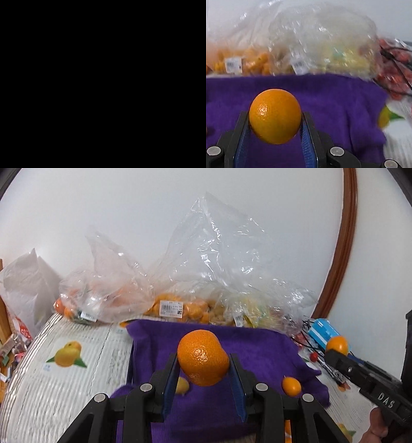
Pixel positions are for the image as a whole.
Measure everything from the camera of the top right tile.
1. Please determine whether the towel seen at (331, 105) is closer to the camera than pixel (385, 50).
yes
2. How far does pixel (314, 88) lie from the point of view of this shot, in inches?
around 13.2 inches
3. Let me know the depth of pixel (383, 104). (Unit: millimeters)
around 291 millimeters
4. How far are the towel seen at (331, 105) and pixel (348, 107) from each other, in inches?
around 1.3 inches
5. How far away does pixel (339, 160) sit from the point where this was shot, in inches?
around 3.0 inches
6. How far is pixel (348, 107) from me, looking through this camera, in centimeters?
around 29.2 centimeters
